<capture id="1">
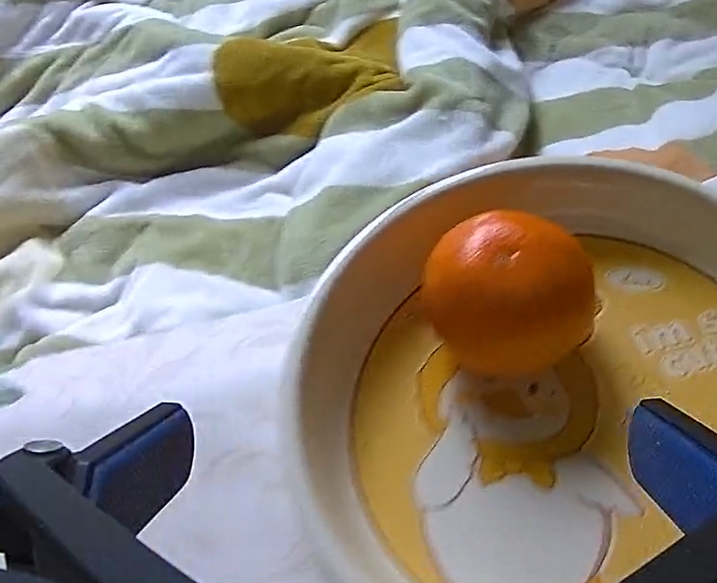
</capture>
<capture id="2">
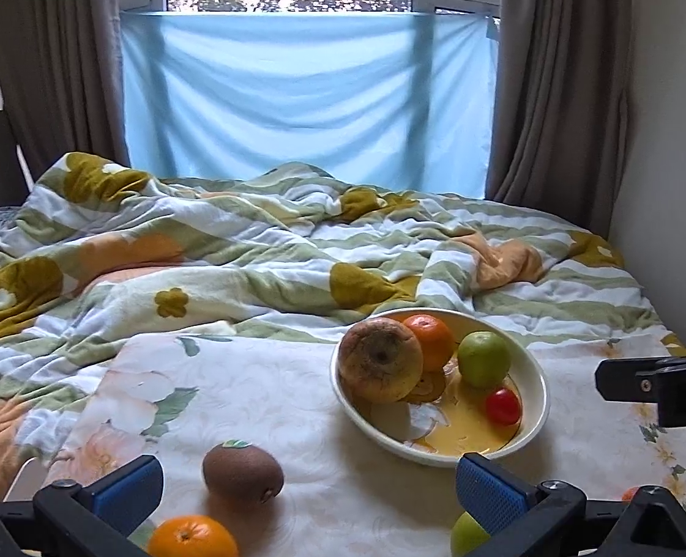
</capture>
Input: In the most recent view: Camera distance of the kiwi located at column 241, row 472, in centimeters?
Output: Roughly 28.1 cm
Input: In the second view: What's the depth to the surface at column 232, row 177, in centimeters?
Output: Roughly 160.7 cm
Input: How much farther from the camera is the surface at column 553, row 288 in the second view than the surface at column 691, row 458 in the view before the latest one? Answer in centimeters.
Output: 83.6 cm
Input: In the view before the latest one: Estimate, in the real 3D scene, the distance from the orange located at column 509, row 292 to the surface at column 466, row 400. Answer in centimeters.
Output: Roughly 4.4 cm
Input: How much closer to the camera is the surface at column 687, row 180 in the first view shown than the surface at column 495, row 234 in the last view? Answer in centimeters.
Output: 90.4 cm
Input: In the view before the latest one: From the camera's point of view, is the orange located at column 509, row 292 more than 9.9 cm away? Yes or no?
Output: Yes
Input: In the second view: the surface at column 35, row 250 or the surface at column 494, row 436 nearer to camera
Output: The surface at column 494, row 436
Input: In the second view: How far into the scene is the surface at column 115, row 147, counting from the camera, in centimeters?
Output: Roughly 136.7 cm
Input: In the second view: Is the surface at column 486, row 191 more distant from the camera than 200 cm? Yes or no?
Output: No
